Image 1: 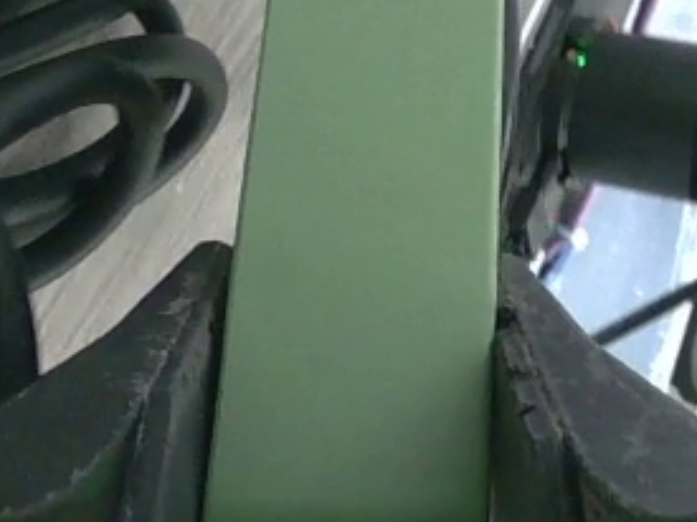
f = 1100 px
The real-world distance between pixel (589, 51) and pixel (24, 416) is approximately 36.2 centimetres.
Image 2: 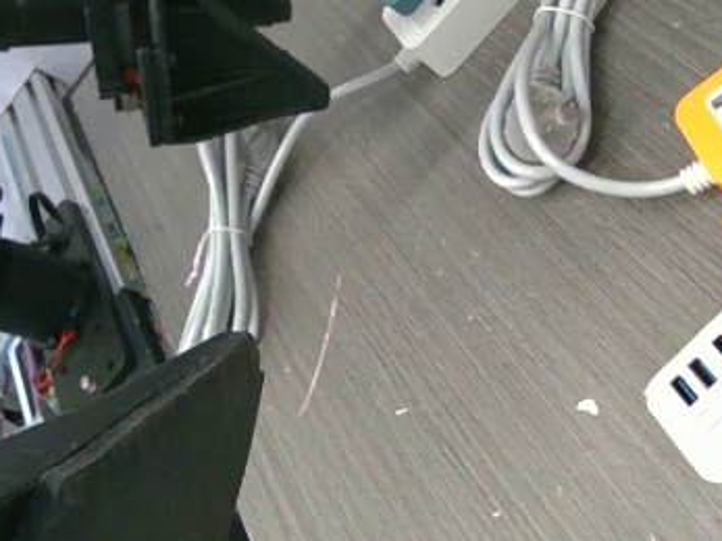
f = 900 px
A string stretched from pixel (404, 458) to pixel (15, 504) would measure 36.3 centimetres.
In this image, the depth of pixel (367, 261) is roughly 50.1 centimetres.
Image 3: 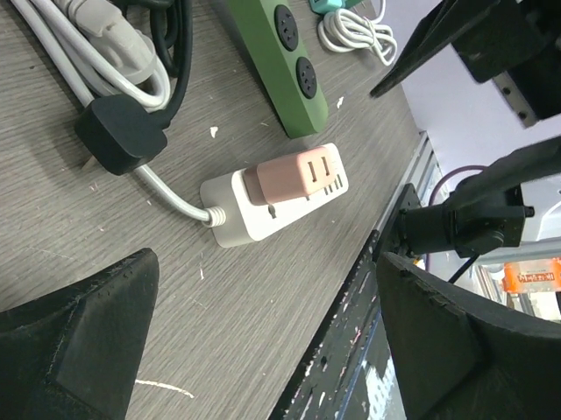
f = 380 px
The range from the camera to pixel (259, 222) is 25.3 centimetres.
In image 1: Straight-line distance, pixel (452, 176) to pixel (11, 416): 5.4 centimetres.
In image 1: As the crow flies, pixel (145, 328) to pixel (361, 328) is 2.2 centimetres.
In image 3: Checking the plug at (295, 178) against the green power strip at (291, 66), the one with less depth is the plug.
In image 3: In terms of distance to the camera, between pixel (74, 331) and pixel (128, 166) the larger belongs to pixel (128, 166).
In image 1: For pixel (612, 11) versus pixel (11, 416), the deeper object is pixel (612, 11).
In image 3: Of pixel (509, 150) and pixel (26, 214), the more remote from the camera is pixel (509, 150).
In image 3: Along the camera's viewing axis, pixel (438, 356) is 9.4 centimetres out.
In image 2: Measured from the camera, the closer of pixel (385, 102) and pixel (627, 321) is pixel (627, 321).
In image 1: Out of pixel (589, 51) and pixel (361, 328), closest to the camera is pixel (361, 328).
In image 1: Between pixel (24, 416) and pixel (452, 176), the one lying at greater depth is pixel (452, 176).
